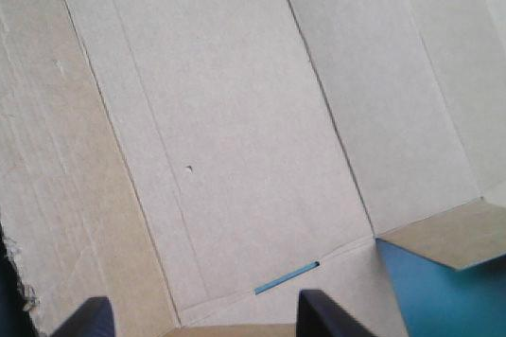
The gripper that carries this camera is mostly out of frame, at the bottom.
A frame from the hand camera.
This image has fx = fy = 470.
How far would my fingertips travel in a straight line to get to the box near column 213, row 142, in centimetres? Roughly is fine. Just the number.
22

